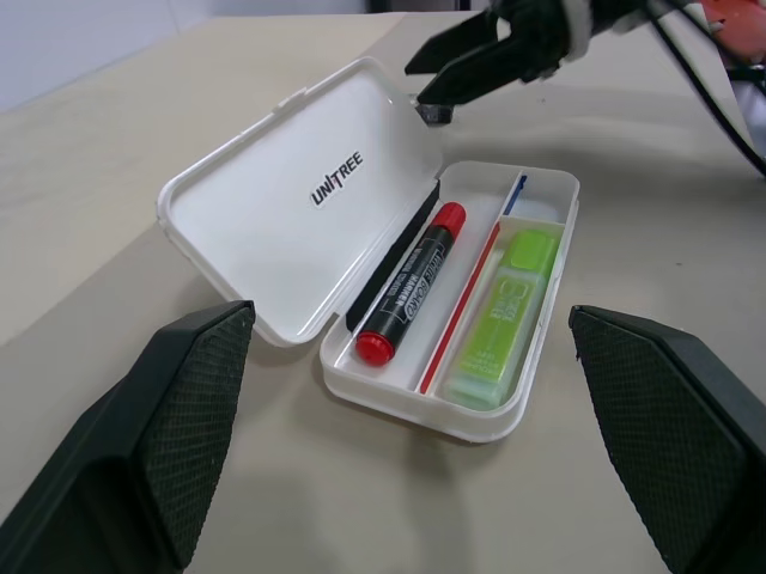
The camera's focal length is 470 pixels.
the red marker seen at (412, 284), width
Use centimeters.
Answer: 2 cm
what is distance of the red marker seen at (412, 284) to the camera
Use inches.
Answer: 9 in
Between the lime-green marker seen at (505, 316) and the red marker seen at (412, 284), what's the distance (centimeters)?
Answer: 5 cm
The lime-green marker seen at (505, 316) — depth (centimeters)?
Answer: 21 cm
